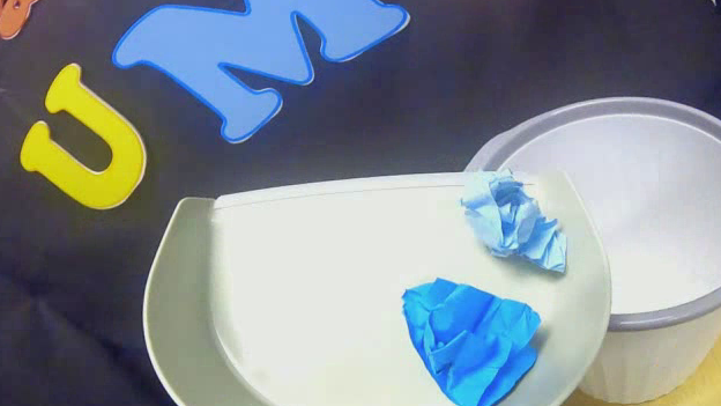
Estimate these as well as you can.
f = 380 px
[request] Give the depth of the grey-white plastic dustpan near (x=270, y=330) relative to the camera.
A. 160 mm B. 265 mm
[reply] A
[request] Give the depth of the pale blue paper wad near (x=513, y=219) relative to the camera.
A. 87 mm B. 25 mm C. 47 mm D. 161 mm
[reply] D
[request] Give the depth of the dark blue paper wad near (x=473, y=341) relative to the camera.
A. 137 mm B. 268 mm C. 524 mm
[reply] A
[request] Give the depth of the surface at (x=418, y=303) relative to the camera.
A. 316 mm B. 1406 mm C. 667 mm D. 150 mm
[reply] D
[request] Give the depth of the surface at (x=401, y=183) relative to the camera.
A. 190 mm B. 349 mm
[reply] A
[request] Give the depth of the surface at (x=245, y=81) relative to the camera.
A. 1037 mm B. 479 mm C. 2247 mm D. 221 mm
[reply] B
